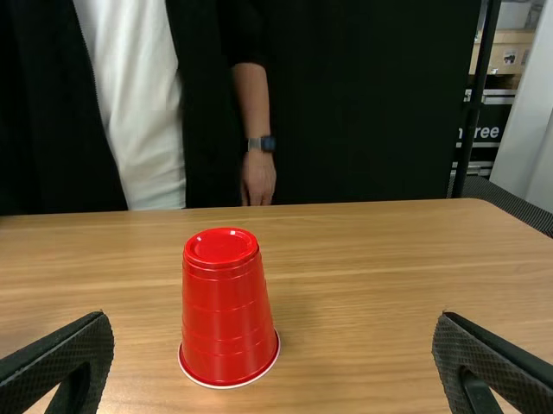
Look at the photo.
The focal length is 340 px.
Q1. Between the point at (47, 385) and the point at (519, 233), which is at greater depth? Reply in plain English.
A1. Looks like the point at (519, 233).

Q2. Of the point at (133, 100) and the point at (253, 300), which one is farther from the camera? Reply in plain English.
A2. The point at (133, 100) lies farther out.

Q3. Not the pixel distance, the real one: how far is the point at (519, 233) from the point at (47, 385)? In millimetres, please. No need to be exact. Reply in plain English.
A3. Around 632 mm.

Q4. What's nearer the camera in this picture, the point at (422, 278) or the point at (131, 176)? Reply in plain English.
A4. The point at (422, 278) is nearer.

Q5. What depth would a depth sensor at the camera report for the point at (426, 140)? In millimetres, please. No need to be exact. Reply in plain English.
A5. About 927 mm.

